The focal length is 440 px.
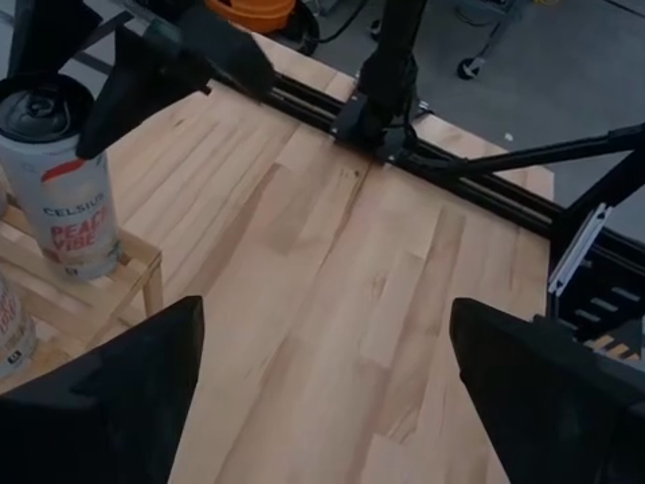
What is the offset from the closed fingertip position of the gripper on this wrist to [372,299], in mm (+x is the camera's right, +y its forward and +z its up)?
(65, 498, -59)

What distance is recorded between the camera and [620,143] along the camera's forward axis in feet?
2.029

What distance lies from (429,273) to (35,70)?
551mm

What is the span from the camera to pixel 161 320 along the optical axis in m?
0.086

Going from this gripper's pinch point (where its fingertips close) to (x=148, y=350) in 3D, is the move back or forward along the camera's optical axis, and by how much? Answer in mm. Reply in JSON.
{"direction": "back", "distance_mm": 38}

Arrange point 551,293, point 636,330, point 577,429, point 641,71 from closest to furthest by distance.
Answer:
point 577,429 < point 551,293 < point 636,330 < point 641,71

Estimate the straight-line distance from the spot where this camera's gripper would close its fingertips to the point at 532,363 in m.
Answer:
0.046

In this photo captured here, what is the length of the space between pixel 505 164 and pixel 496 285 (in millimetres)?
193

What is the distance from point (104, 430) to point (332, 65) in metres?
2.568

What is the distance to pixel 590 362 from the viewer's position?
0.243 feet

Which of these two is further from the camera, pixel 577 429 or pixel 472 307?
pixel 472 307

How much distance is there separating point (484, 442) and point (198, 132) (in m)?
0.600

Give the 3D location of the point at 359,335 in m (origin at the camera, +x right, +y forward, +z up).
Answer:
(0.047, 0.569, -0.121)

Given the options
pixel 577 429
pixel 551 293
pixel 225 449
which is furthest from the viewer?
pixel 551 293

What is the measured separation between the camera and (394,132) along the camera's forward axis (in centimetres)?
75.3

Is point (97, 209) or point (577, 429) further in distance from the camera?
point (97, 209)

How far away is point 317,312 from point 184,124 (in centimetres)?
37.8

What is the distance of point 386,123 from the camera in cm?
73.5

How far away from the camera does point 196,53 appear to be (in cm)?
19.5

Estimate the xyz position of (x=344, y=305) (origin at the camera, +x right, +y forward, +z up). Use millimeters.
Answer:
(29, 588, -86)

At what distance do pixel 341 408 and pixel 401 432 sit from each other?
0.076 meters

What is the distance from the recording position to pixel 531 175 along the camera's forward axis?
0.862 metres

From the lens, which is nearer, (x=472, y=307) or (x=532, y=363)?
(x=532, y=363)

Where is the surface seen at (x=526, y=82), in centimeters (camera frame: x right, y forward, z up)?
(126.5, 278.7, 99.3)

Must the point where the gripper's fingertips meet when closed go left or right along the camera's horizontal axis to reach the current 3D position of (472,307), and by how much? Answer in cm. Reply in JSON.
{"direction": "right", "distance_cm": 3.1}

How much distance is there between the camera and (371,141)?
75.7 centimetres

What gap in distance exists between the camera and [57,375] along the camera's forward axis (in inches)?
2.45
